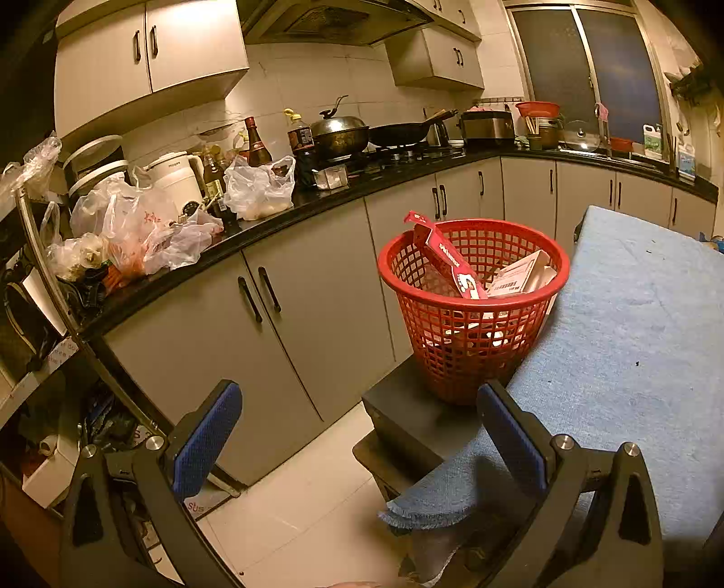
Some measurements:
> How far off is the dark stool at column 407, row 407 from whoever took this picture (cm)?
The depth is 34cm.
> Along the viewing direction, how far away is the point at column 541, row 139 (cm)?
Around 123cm.
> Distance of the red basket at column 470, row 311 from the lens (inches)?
Close to 8in.
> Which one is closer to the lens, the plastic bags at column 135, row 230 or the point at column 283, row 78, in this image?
The plastic bags at column 135, row 230 is nearer.
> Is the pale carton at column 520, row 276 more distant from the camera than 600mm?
no
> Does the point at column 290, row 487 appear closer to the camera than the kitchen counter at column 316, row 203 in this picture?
no
